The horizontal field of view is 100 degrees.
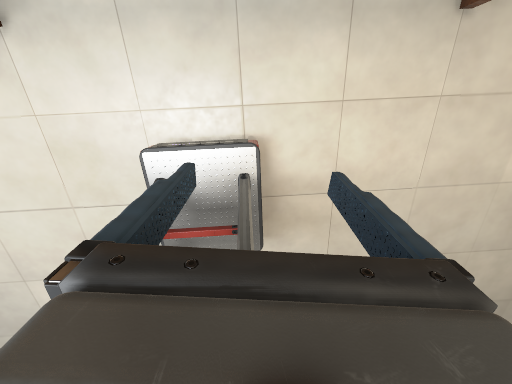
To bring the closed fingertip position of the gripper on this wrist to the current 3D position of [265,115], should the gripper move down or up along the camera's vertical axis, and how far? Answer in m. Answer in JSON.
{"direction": "up", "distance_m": 0.373}

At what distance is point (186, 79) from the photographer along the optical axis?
1010 mm

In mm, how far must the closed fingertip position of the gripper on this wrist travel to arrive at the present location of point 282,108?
967

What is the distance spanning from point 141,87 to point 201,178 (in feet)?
1.692

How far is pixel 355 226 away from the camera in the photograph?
152 mm

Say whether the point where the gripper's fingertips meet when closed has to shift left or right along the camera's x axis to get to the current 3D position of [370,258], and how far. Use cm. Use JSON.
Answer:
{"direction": "right", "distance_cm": 3.5}

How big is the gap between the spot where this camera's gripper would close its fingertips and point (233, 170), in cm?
79.6

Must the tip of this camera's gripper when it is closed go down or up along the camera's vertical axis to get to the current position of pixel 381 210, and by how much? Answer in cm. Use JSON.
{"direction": "down", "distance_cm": 2.4}

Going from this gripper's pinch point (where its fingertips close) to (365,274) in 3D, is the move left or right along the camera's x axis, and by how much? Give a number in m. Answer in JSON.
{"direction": "right", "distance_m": 0.029}

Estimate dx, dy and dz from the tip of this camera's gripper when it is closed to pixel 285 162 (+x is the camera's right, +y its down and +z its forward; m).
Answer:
(0.155, -0.149, 0.977)

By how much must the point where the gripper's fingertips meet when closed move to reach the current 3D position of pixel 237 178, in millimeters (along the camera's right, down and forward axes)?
(-93, -50, 800)

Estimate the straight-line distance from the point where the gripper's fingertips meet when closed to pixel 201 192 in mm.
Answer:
860

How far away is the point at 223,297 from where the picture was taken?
0.205ft

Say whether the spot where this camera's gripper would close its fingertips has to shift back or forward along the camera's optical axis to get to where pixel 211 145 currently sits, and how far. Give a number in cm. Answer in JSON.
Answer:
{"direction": "forward", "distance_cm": 73.8}

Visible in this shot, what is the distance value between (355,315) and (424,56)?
4.596ft

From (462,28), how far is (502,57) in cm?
26.7

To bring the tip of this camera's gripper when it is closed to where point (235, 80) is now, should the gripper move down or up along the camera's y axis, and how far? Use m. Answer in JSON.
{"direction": "up", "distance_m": 0.515}

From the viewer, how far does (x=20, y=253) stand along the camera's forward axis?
133.2cm

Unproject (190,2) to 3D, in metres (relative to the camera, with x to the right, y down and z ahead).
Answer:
(-0.274, -0.792, 0.903)

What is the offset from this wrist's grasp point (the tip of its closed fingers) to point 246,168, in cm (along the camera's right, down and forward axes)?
(-5.0, -9.5, 78.3)
